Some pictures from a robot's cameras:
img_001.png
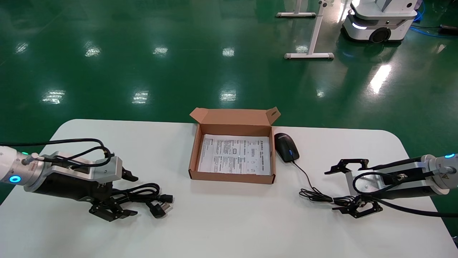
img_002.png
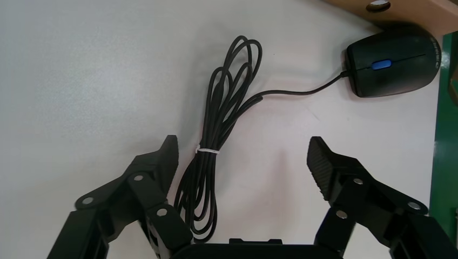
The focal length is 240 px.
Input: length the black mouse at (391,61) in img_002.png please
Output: Around 8.1 centimeters
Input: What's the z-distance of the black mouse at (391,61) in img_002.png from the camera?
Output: Around 20.1 centimeters
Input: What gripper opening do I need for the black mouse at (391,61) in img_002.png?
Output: Around 5.6 centimeters
